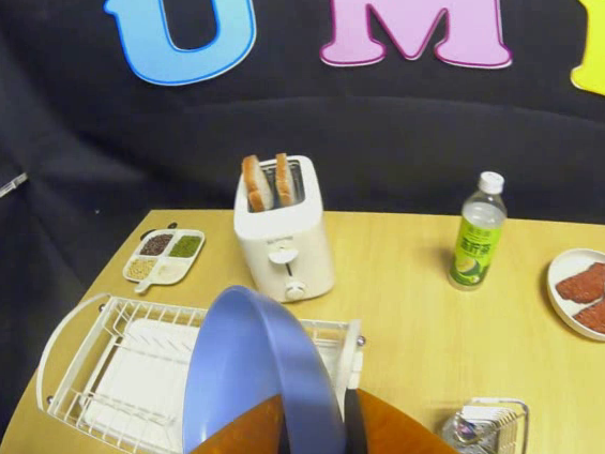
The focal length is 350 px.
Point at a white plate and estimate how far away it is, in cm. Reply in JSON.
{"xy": [573, 261], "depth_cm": 51.1}
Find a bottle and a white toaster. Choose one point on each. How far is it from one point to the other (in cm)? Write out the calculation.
Bottle: pixel (483, 208), depth ≈ 42.4 cm
White toaster: pixel (283, 238), depth ≈ 44.1 cm
Offset across the image ≈ 26.3 cm
Depth offset = 44.1 - 42.4 = 1.7 cm
Distance = √(offset across the image² + depth offset²) = √(26.3² + 1.7²) = 26.4 cm
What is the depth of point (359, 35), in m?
0.494
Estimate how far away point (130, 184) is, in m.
0.797
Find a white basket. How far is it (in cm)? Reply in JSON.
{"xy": [117, 398], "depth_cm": 40.3}
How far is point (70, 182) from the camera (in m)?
0.744
